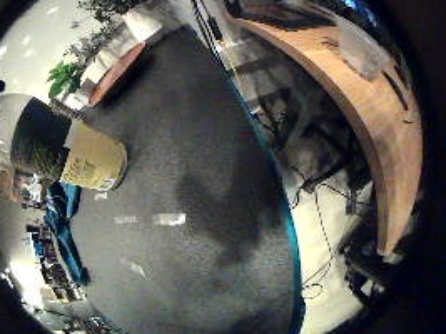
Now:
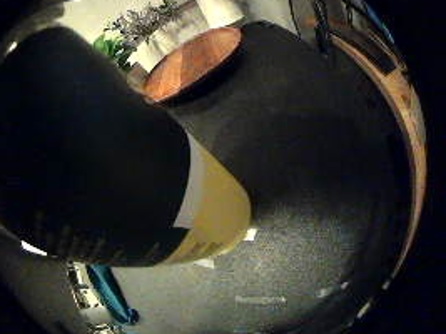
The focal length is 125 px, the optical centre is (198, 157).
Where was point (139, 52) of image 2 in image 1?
[89, 70]
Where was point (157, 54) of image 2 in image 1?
[102, 68]
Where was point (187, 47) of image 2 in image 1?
[120, 61]
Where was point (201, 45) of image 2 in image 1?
[125, 60]
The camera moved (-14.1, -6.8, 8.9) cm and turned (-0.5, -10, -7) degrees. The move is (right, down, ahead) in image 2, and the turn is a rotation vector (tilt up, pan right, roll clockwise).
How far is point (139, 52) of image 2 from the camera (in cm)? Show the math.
Match in image 1: (89, 70)
Lens distortion: too large to triangulate
Depth ≈ 33.8 cm
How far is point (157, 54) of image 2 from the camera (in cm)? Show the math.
Match in image 1: (102, 68)
Lens distortion: too large to triangulate
Depth ≈ 33.0 cm
